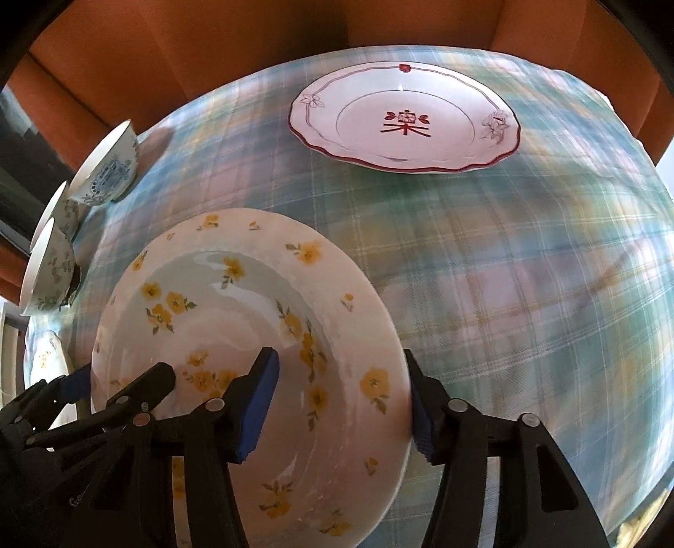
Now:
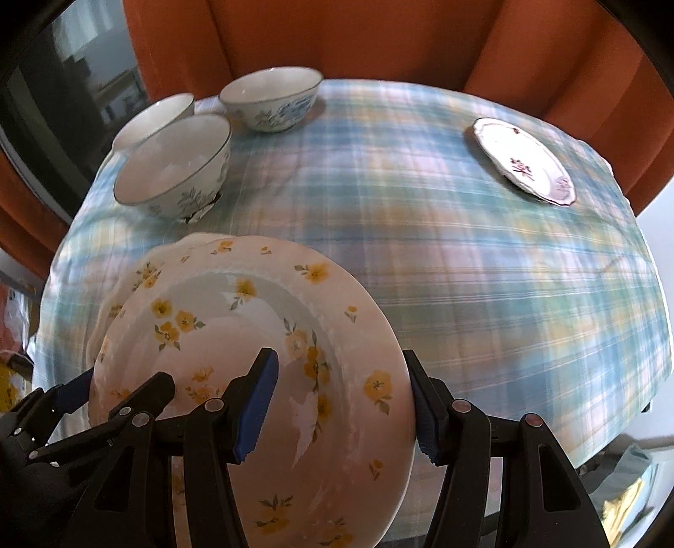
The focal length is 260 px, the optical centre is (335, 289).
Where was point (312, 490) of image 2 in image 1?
on the gripper
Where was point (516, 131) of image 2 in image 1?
[407, 68]
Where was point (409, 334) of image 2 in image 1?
hidden
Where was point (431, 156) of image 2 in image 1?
[235, 167]
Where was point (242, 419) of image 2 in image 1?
on the gripper
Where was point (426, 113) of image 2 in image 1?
[274, 98]
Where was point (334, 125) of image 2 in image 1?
[161, 168]
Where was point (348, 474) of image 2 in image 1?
on the gripper
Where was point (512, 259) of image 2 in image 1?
hidden
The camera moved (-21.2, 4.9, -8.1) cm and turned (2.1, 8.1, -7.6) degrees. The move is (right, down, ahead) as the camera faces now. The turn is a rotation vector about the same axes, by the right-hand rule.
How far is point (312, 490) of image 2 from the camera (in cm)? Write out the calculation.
In image 1: it moves with the camera, so can't triangulate
Estimated depth ~ 8.7 cm
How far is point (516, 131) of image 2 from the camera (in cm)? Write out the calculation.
In image 1: (407, 68)
Lens distortion: too large to triangulate
Estimated depth ~ 27.1 cm
